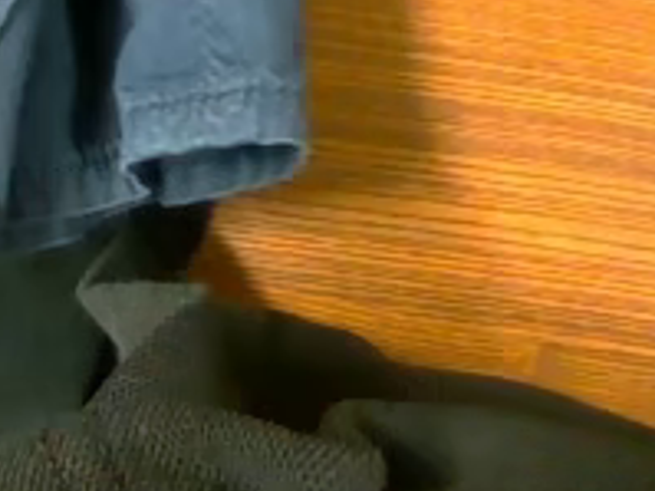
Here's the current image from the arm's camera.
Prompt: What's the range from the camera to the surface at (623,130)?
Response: 29 cm

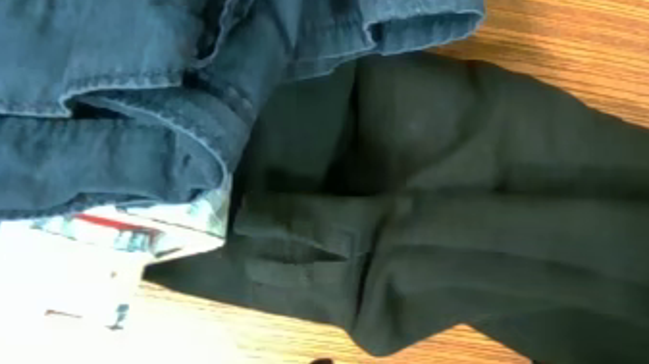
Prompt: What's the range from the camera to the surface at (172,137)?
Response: 19 cm

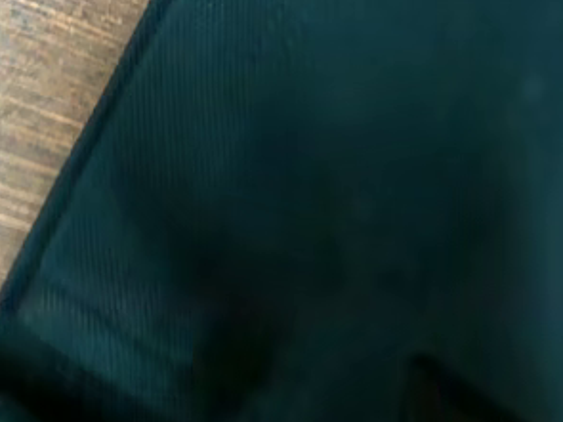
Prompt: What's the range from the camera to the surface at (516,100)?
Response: 12 cm

